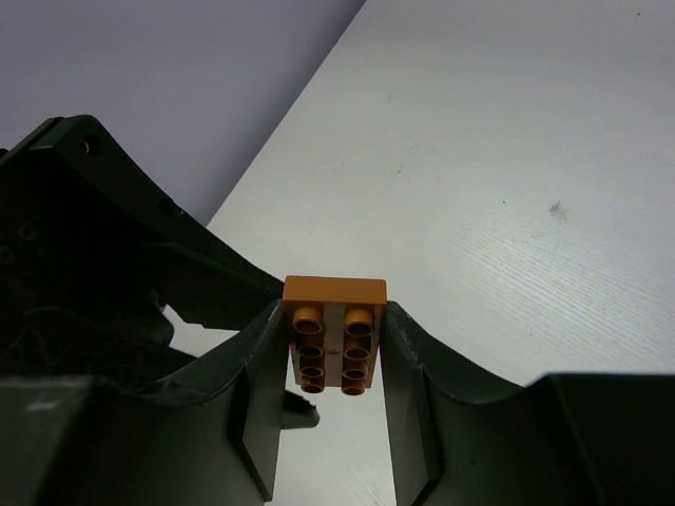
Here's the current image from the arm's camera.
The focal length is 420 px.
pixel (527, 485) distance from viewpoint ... 3.8 centimeters
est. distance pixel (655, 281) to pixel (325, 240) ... 34.1 centimeters
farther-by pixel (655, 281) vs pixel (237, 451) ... 24.4 centimeters
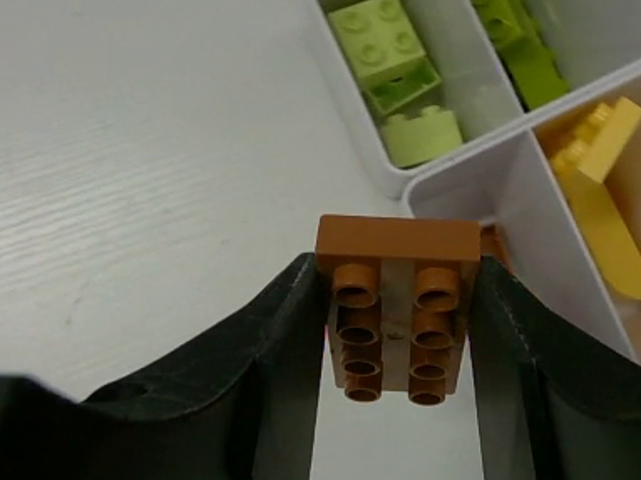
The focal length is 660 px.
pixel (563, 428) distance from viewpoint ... 6.0 centimeters
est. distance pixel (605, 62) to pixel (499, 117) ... 4.9 centimeters
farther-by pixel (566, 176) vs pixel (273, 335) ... 11.7 centimeters
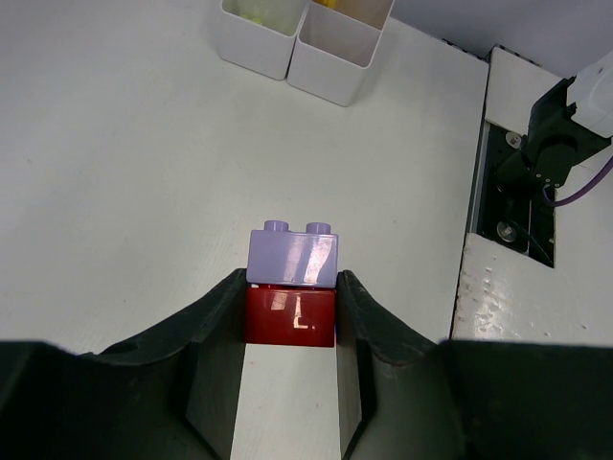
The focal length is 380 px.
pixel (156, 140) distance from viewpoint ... 41.8 centimeters
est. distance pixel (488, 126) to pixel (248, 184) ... 38.0 centimeters
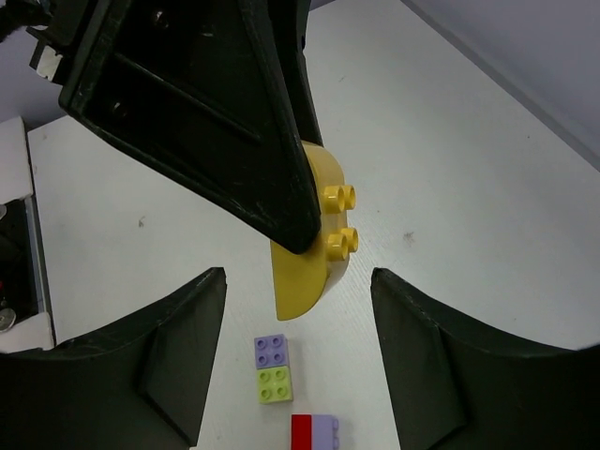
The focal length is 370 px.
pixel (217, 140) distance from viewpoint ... 11.5 centimeters
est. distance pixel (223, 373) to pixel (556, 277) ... 38.2 centimeters
